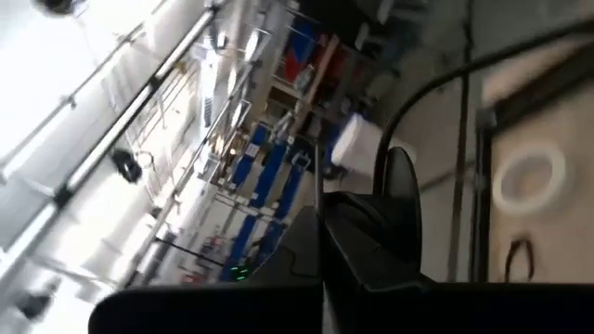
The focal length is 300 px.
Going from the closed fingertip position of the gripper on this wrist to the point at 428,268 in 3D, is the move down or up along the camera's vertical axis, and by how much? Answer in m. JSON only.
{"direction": "down", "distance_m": 0.597}

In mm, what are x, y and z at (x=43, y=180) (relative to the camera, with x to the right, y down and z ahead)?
(-2628, 110, 3047)

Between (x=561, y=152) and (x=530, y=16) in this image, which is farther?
(x=530, y=16)

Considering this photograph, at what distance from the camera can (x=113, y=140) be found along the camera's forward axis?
247.9cm

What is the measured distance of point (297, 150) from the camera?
3.92 m

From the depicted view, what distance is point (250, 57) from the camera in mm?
5166

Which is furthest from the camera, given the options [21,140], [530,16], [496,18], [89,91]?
[89,91]

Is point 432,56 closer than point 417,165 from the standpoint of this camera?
No

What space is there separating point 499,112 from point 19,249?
2740mm

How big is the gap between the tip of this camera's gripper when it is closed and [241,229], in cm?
508.9

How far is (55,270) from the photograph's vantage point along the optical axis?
3638 mm

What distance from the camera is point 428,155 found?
2.43m

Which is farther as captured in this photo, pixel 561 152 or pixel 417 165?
pixel 417 165

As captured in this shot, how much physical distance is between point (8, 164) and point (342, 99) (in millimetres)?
3332

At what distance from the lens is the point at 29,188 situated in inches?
114.02

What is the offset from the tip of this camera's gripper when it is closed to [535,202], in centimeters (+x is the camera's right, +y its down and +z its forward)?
(32.0, 2.7, 30.4)

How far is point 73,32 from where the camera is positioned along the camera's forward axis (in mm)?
2691

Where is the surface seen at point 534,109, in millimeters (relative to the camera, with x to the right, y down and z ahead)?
(400, -103, 504)

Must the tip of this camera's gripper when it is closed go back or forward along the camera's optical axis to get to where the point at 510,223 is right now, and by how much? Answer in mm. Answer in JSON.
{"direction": "forward", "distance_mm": 349}

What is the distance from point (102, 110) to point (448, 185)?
370.4 centimetres

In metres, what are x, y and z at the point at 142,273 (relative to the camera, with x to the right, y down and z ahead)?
(-2.443, 1.617, 4.649)

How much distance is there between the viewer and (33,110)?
2.63 metres

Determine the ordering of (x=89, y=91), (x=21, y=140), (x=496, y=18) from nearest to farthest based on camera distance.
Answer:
1. (x=496, y=18)
2. (x=21, y=140)
3. (x=89, y=91)

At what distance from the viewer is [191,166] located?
5299 millimetres

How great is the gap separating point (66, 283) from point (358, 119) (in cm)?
427.9

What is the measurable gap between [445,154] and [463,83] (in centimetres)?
65.5

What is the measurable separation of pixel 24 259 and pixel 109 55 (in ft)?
7.15
